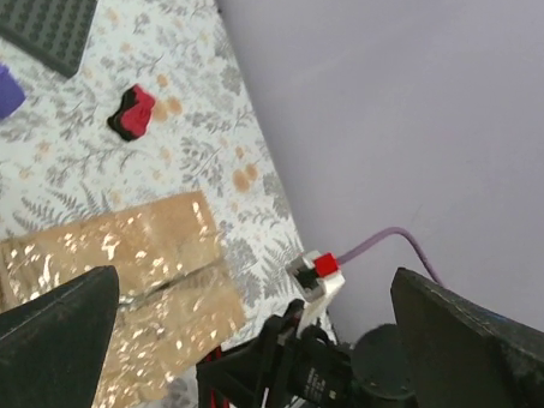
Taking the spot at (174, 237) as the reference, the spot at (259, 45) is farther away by 22.9in.
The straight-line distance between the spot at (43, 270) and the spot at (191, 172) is 17.7in.
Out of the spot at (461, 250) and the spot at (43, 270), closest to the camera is the spot at (43, 270).
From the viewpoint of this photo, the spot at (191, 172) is 26.6in away.
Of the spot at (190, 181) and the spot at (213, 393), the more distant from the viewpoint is the spot at (190, 181).
